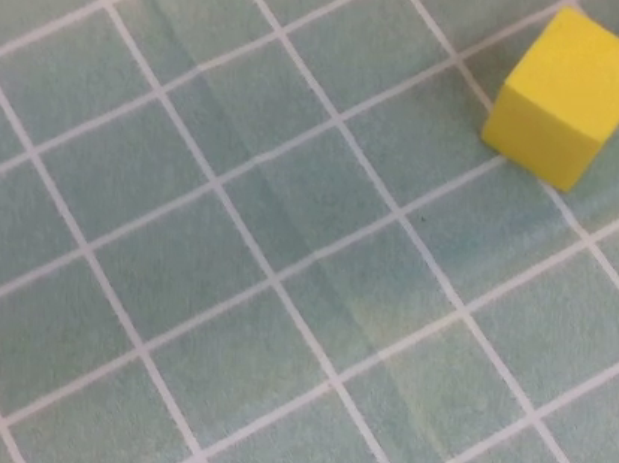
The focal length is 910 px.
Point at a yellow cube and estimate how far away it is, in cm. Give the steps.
Location: (567, 91)
Edges: (519, 62), (613, 132)
Apparent size = √((613 - 519)² + (132 - 62)²) = 117 px
Real size ≈ 3.5 cm
Depth = focal length × real size / apparent size = 910 × 3.5 / 117 = 27.2 cm
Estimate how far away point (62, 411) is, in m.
0.28
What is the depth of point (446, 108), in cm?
31.4
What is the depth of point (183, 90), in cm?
31.6
